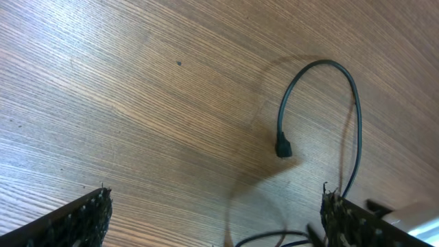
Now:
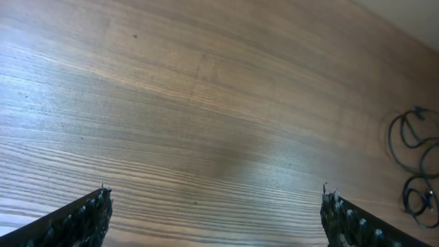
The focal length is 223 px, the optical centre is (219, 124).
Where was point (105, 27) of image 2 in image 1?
[141, 42]
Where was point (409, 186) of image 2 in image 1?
out of view
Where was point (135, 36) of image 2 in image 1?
[180, 62]
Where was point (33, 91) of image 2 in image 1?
[30, 120]
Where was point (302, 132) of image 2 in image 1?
hidden
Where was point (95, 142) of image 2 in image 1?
hidden
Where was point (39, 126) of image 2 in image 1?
[32, 166]
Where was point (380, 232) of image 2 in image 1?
on the gripper
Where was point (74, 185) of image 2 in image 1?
hidden
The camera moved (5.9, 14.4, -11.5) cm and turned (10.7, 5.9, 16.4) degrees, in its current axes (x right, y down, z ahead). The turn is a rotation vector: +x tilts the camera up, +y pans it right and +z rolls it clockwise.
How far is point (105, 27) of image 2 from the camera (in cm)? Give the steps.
Match in image 1: (141, 42)
Lens distortion: small
With the camera's turn undone = (141, 42) rotated by (-10.7, -5.9, -16.4) degrees = (104, 112)
Disparity in y = 112 - 27 = 85 px
Pixels from centre = 112 - 124 = -12 px
Depth = (focal length * move down - pixels from centre * move ahead) / disparity = (223 * 14.4 - (-12) * (-11.5)) / 85 = (3211.2 - 138) / 85 = 3073.2 / 85 = 36.2 cm
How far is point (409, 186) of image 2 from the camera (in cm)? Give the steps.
Match in image 1: out of view, so can't triangulate
Depth by eye ≈ 63.9 cm
